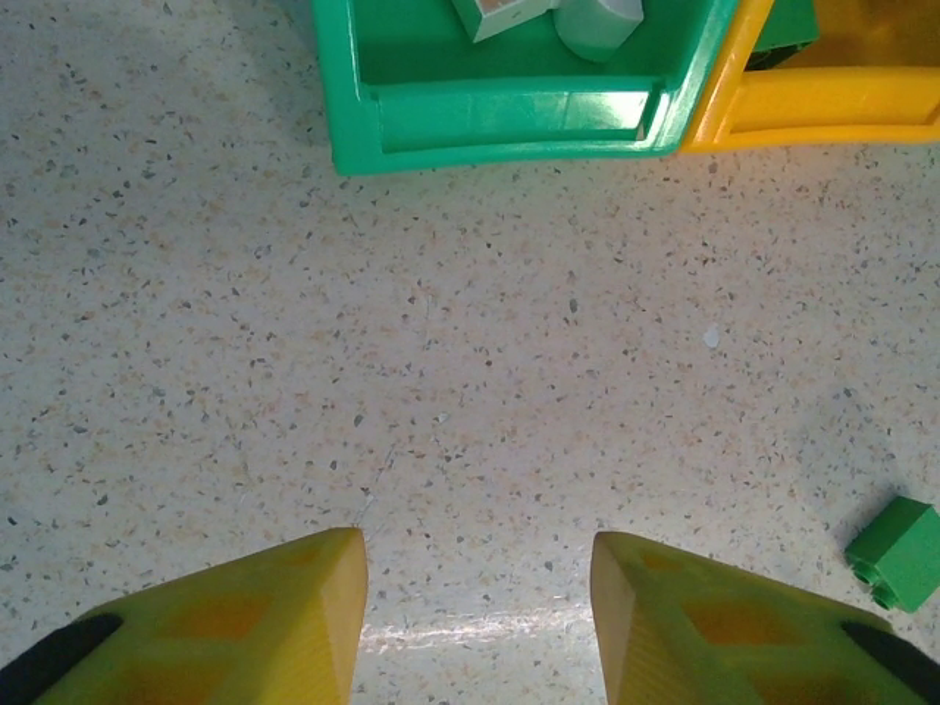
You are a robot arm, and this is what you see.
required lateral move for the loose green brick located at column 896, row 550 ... right
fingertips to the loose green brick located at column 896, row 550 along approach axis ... 11.5 cm
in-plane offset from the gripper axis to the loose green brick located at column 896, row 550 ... 18.2 cm to the right, 11.5 cm down
